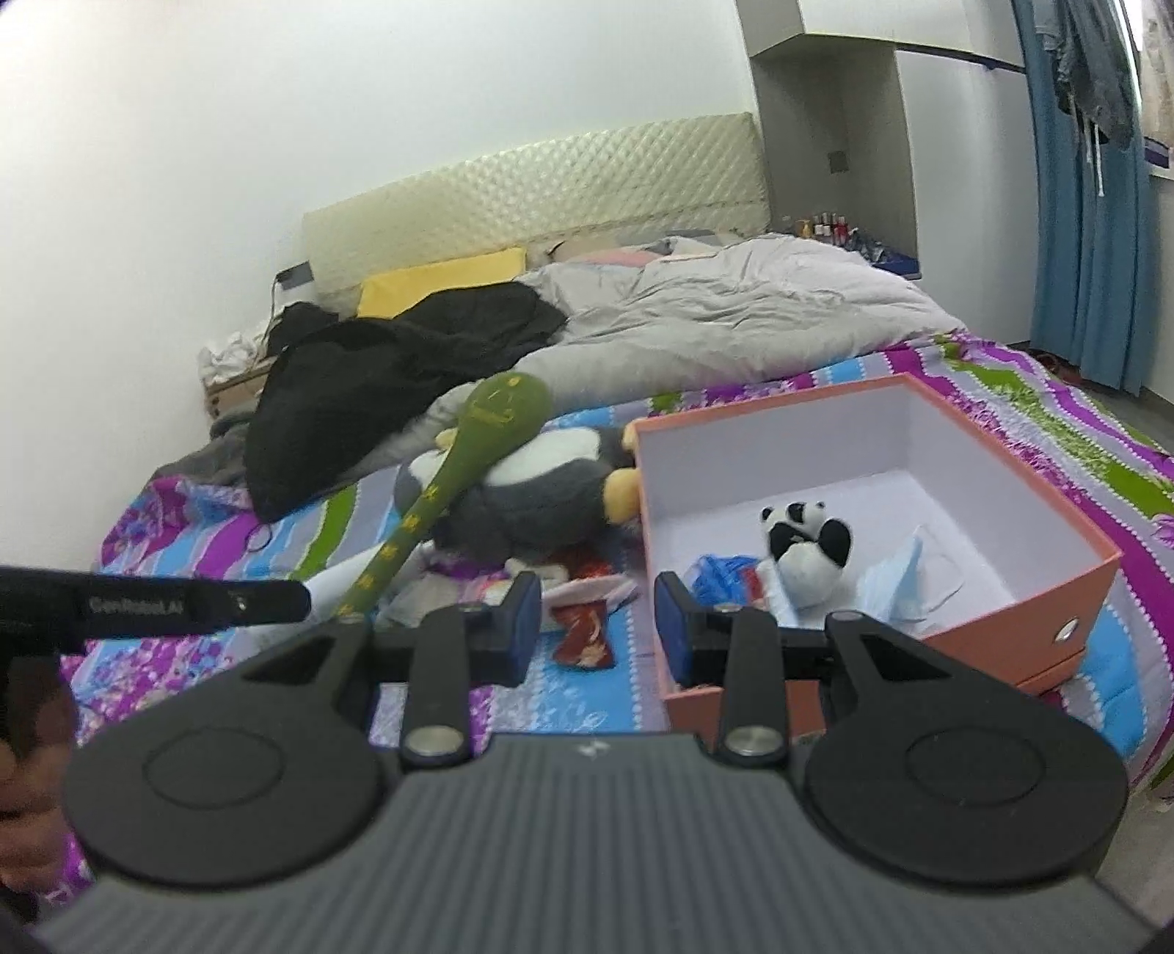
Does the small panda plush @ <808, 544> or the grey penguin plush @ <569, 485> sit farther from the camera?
grey penguin plush

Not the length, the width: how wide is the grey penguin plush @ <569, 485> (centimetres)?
11.2

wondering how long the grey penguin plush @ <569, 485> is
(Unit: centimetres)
23.6

